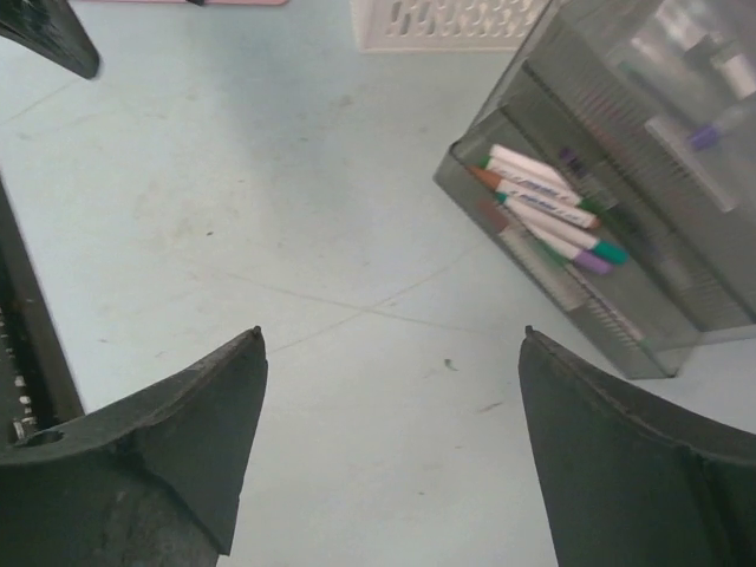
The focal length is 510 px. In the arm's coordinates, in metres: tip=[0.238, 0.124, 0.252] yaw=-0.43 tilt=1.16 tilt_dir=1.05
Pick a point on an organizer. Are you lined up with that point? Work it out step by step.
Organizer: pixel (711, 100)
Where the gripper would land, going straight down: (331, 387)
Gap right in the picture ≈ 0.231 m
Gap up in the picture ≈ 0.177 m
Picture right, in the arm's axes = (cos(yaw), sin(yaw)) = (cos(-0.43), sin(-0.43)) = (0.909, -0.417)
Picture up, in the arm's axes = (-sin(yaw), cos(yaw)) = (0.417, 0.909)
Move = gap right × picture right + gap up × picture up = 0.231 × (0.909, -0.417) + 0.177 × (0.417, 0.909) = (0.284, 0.065) m
Target = tip + move = (0.238, 0.124) + (0.284, 0.065) = (0.522, 0.189) m
Length of the move = √(0.284² + 0.065²) = 0.291 m
Lined up (within 0.02 m)? 0.291 ≥ 0.02, so no
